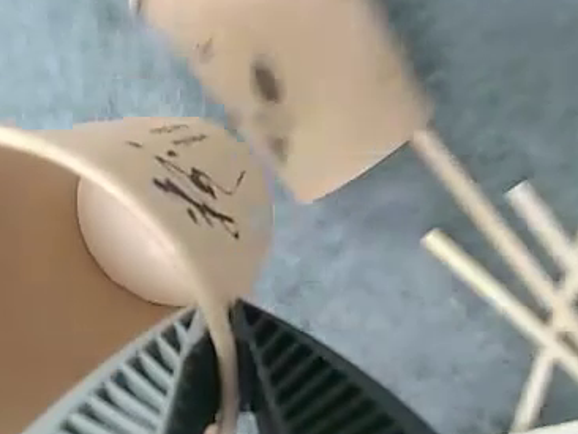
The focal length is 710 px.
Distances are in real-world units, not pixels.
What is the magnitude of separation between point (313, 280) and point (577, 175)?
0.109 meters

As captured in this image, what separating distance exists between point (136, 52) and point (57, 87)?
3.6cm

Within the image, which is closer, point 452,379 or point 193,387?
point 193,387

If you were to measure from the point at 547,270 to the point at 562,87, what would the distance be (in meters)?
0.071

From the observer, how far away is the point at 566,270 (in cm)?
27.0

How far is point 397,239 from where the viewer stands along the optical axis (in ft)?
0.915

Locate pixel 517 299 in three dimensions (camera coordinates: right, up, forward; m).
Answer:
(0.088, -0.032, 0.275)

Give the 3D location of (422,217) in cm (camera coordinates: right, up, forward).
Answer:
(5.2, 0.0, 27.8)

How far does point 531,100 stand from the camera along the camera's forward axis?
0.276m

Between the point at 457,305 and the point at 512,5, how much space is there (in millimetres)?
118

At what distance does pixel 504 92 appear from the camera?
277 mm

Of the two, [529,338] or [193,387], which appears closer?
[193,387]

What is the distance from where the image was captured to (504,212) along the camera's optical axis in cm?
27.5

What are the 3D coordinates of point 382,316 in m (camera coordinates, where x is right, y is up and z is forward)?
(0.037, -0.039, 0.278)

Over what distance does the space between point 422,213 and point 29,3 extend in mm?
182

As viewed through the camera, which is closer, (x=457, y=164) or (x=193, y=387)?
(x=193, y=387)

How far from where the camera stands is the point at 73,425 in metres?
0.097

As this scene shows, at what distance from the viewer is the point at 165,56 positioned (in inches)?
11.46

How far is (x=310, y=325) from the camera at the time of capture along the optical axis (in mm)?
281

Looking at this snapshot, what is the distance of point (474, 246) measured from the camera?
0.276 meters

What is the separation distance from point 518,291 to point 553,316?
16mm
